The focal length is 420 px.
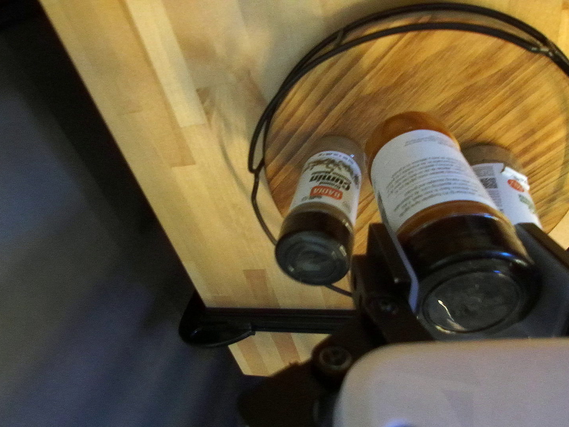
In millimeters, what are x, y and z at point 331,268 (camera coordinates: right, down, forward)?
(27, 32, 237)

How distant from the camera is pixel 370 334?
0.359 feet

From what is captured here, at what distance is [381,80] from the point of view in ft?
0.90

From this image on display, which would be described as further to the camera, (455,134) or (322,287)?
(322,287)

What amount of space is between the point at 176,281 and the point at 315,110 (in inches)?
18.92

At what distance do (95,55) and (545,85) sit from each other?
0.33 m

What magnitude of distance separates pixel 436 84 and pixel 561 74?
6.9 centimetres

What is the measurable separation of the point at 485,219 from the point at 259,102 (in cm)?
23.1

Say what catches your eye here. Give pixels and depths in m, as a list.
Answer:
- black lid (315, 244): 0.229 m

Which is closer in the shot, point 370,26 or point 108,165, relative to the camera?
point 370,26

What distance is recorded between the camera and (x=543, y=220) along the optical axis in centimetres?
30.8

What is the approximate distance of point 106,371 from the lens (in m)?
0.55

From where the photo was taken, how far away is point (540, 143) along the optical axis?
27.4cm

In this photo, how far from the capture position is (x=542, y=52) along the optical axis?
222mm

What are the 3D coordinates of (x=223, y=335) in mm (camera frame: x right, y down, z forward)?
(-73, 145, 491)

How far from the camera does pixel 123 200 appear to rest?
599 mm

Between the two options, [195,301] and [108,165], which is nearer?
[195,301]

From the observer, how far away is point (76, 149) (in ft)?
1.74
